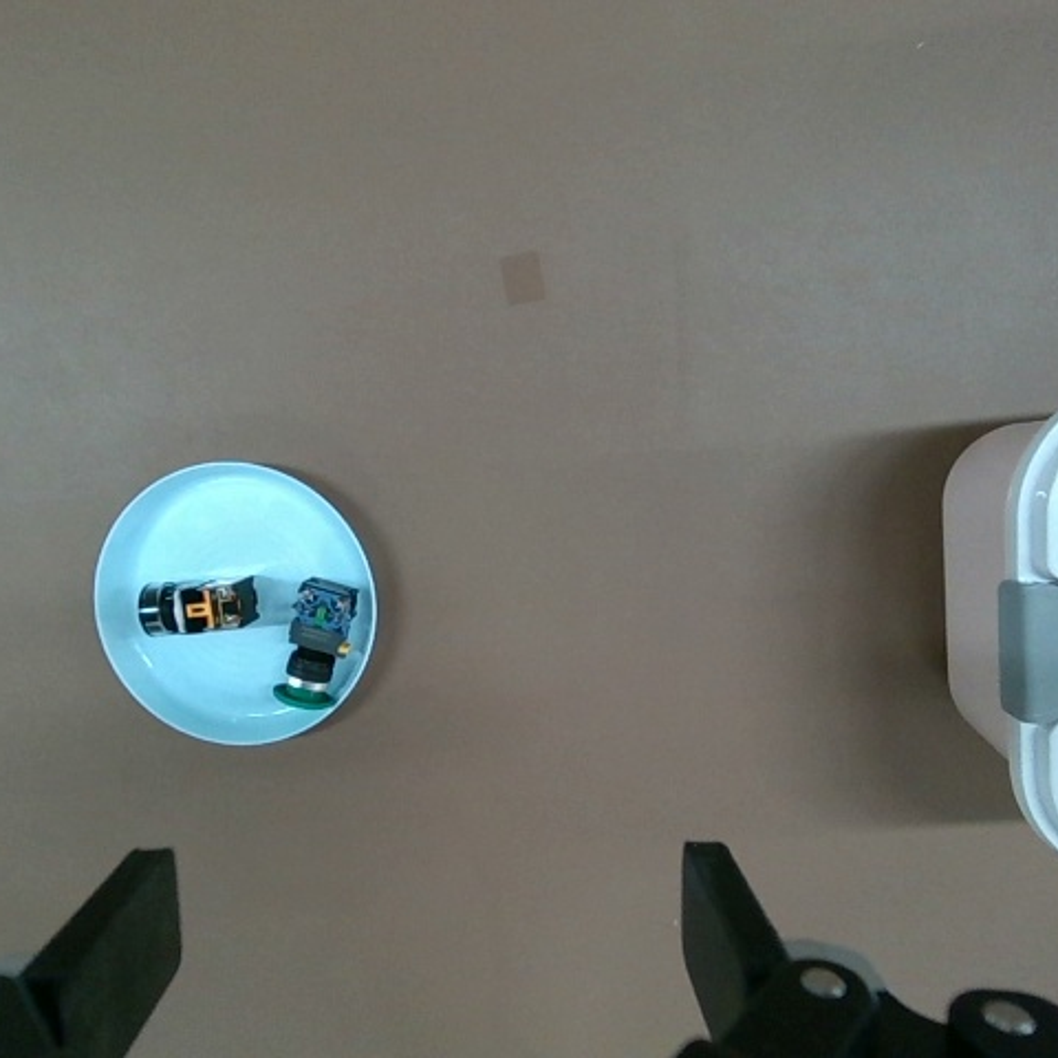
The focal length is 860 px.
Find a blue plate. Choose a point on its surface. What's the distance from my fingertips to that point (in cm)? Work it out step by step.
Where the fingertips would meet: at (436, 861), depth ≈ 16.4 cm
Blue plate: at (214, 519), depth ≈ 55.7 cm
Ahead = object depth - fingertip depth = 55.7 - 16.4 = 39.3 cm
Right of the fingertips ≈ -16.9 cm
Down from the fingertips ≈ -7.5 cm
Straight-line distance = sqrt(ahead^2 + right^2 + down^2) = sqrt(39.3^2 + (-16.9)^2 + (-7.5)^2) = 43.4 cm
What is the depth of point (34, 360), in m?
0.553
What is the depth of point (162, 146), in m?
0.530
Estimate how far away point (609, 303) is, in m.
0.523
